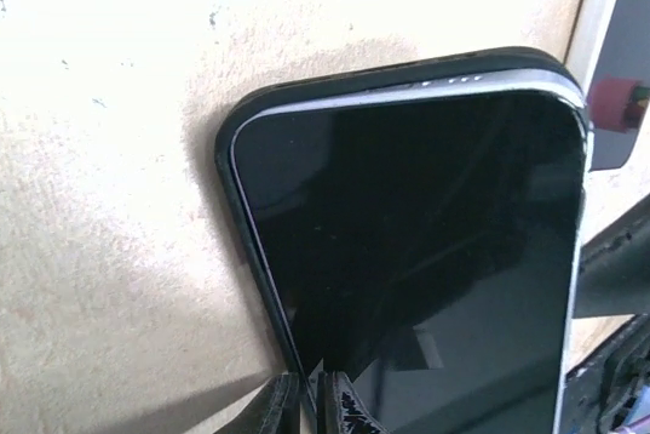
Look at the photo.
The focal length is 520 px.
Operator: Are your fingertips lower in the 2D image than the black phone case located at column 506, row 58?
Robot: Yes
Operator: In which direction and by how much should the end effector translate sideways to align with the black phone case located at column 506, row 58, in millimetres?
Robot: Right: 41 mm
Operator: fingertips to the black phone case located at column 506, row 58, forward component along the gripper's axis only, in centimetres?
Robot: ~2.2 cm
